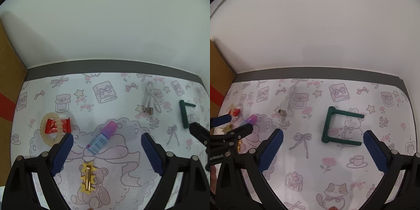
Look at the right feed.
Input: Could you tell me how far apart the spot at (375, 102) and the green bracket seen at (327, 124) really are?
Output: 11.1 cm
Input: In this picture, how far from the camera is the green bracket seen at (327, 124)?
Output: 16.8 cm
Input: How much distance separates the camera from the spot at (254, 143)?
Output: 17.4 cm
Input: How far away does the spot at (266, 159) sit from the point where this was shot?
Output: 7.2 cm
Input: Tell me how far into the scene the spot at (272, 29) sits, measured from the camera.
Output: 15.7 cm
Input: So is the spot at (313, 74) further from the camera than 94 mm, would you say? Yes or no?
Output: yes
